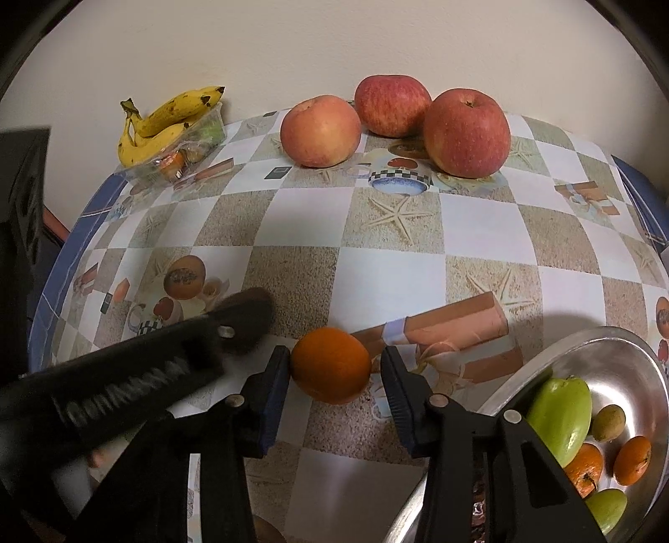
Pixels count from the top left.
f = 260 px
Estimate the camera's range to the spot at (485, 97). Looks like 5.4 inches.
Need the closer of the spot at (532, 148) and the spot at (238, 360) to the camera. The spot at (238, 360), by the look of it.
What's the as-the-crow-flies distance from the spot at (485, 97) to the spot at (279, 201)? 7.8 inches
